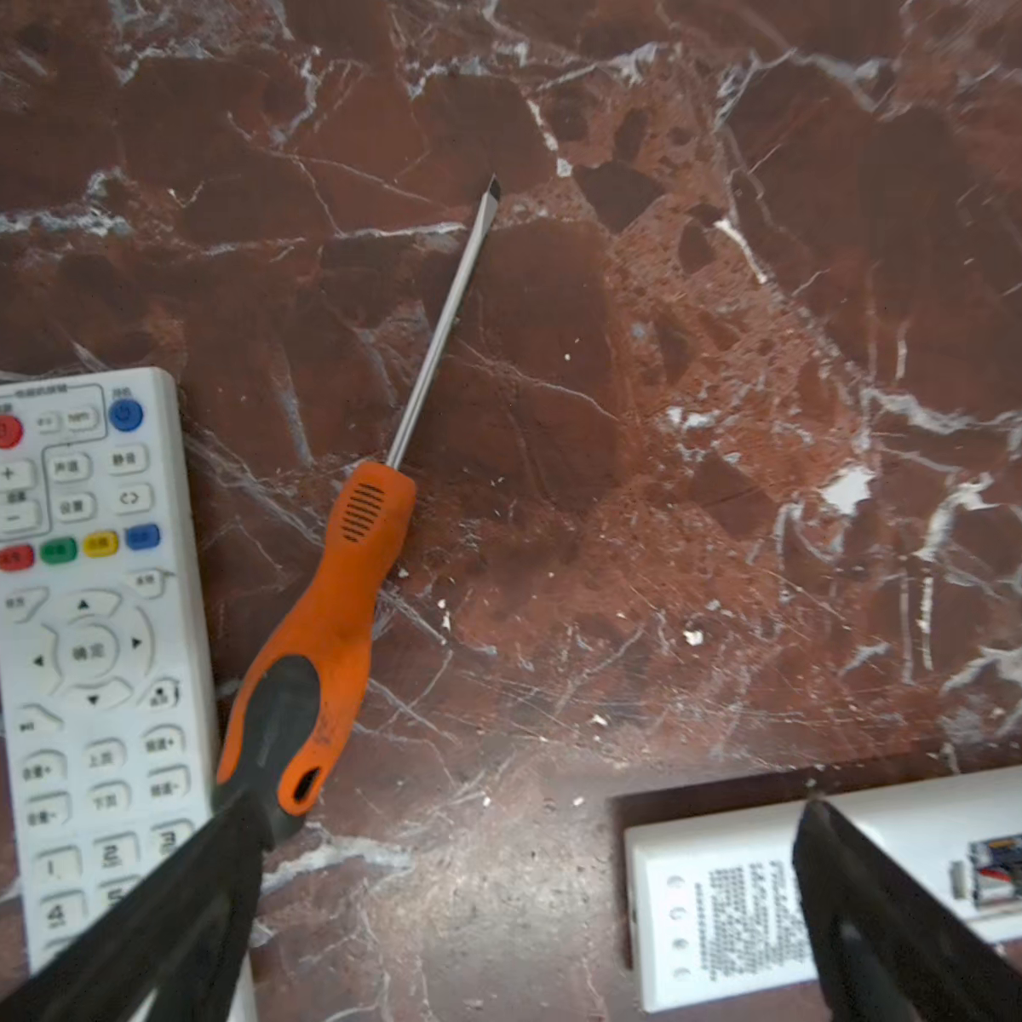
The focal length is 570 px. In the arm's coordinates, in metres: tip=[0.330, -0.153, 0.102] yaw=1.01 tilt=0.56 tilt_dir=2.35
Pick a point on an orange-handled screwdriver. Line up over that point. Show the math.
Orange-handled screwdriver: at (301, 693)
Spot straight below the gripper: (480, 698)
Error right in the picture ≈ -0.050 m
Error up in the picture ≈ 0.010 m
Picture right, in the arm's axes = (cos(yaw), sin(yaw)) = (cos(1.01), sin(1.01)) = (0.532, 0.847)
Picture up, in the arm's axes = (-sin(yaw), cos(yaw)) = (-0.847, 0.532)
Move = error right * picture right + error up * picture up = -0.050 * (0.532, 0.847) + 0.010 * (-0.847, 0.532) = (-0.035, -0.037) m
New position = tip + move = (0.330, -0.153) + (-0.035, -0.037) = (0.295, -0.190) m
Length of the move = sqrt((-0.035)^2 + (-0.037)^2) = 0.051 m
Lined up already (within 0.02 m)? 0.051 >= 0.02, so no
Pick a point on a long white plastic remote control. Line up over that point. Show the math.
Long white plastic remote control: at (79, 449)
Spot straight below the gripper: (480, 698)
Error right in the picture ≈ -0.113 m
Error up in the picture ≈ 0.072 m
Picture right, in the arm's axes = (cos(yaw), sin(yaw)) = (cos(1.01), sin(1.01)) = (0.532, 0.847)
Picture up, in the arm's axes = (-sin(yaw), cos(yaw)) = (-0.847, 0.532)
Move = error right * picture right + error up * picture up = -0.113 * (0.532, 0.847) + 0.072 * (-0.847, 0.532) = (-0.121, -0.057) m
New position = tip + move = (0.330, -0.153) + (-0.121, -0.057) = (0.209, -0.210) m
Length of the move = sqrt((-0.121)^2 + (-0.057)^2) = 0.134 m
Lined up already (within 0.02 m)? 0.134 >= 0.02, so no
